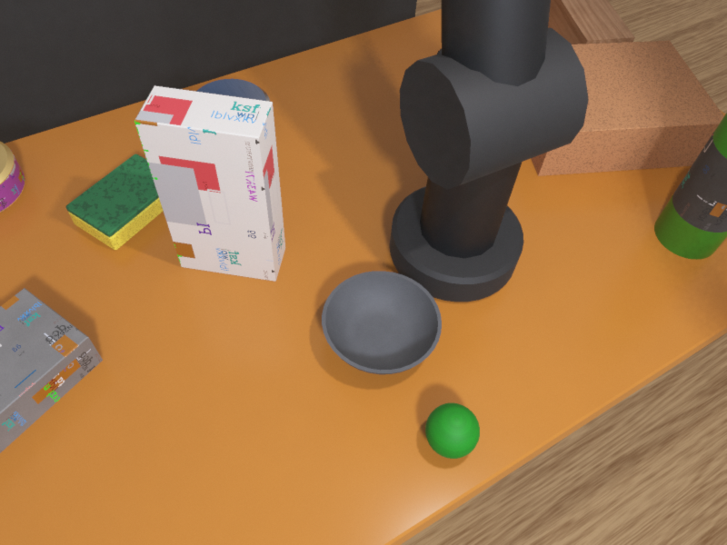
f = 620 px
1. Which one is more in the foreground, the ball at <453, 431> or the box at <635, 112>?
The ball.
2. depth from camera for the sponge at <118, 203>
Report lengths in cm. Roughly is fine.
56 cm.
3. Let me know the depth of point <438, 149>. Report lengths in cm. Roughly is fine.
43 cm.
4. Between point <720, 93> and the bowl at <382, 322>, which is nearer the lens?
The bowl at <382, 322>.
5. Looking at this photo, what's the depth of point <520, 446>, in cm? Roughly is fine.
47 cm.
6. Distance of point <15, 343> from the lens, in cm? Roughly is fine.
46 cm.
